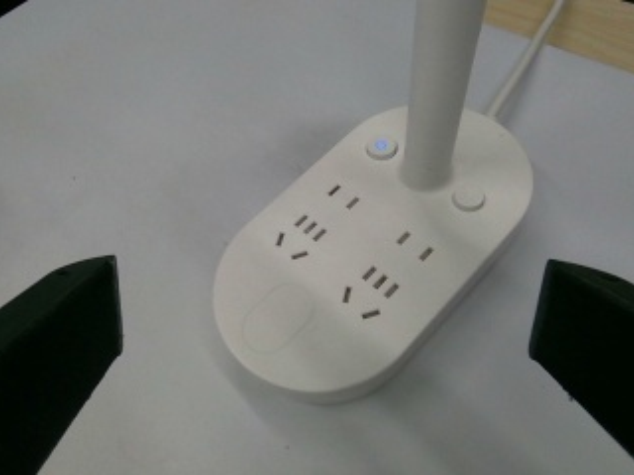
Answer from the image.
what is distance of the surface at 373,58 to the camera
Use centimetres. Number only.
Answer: 31.5
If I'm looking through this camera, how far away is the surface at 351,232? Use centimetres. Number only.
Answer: 20.9
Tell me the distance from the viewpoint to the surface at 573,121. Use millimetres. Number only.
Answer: 265
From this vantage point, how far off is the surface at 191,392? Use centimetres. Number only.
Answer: 20.9
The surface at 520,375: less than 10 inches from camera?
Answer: yep
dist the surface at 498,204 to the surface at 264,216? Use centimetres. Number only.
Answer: 11.2
